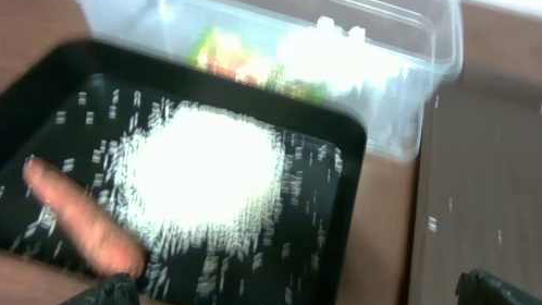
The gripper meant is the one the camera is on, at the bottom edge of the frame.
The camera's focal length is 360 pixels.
Going 0.1 metres along the direction the fingers point: short of the wrapper at (x=231, y=56) still? Write 1 for yes and 0 for no. 1
Tell me the along-axis distance from the gripper's tips to the carrot stick at (x=82, y=224). Estimated 0.114 metres.
Is the gripper currently to the right of the wrapper at (x=231, y=56), so that it must move left? Write 1 for yes and 0 for no. 1
How far across, left or right, is the black tray at (x=11, y=132) from the jaws? Roughly 0.218 metres left for the black tray at (x=11, y=132).
